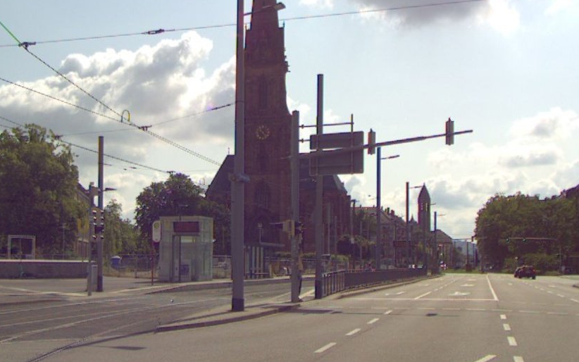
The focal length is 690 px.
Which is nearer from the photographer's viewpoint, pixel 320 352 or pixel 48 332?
pixel 320 352

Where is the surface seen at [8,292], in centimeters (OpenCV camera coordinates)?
(-1050, 398, 2447)

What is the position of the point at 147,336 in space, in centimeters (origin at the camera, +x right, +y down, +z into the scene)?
(-275, 291, 1318)

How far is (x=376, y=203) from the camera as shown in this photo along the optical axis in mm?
49585

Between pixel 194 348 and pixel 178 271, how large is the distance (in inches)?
1332

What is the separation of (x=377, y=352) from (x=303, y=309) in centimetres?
851

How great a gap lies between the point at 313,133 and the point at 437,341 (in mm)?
15158

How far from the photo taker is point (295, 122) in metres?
27.3

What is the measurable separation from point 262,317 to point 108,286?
670 inches

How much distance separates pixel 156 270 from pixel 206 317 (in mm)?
29506

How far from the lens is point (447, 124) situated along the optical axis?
26393 millimetres

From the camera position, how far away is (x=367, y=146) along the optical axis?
1058 inches

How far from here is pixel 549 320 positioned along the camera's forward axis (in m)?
17.8

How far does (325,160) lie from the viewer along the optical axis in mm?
27263

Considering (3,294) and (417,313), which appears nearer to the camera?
(417,313)

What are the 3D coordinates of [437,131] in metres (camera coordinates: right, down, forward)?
(5.02, -1.63, 26.35)

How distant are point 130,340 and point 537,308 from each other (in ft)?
43.7

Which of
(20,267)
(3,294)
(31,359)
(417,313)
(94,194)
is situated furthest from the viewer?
(20,267)

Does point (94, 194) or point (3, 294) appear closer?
point (3, 294)

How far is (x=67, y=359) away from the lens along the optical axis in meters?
9.92

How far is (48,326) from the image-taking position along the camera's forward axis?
48.2 ft

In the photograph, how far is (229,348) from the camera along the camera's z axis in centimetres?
1198

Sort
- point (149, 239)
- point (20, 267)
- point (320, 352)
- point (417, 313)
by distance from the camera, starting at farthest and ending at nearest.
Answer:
point (20, 267), point (149, 239), point (417, 313), point (320, 352)
